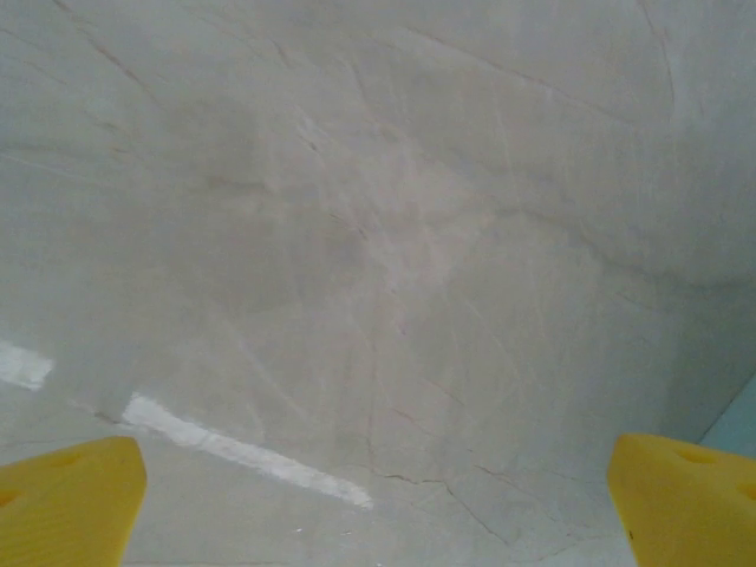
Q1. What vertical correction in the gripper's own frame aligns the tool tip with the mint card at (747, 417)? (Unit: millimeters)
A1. Down by 102 mm

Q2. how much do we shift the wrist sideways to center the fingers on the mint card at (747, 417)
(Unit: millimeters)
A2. Right by 203 mm

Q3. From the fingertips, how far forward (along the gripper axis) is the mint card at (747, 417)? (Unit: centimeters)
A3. 12.4 cm

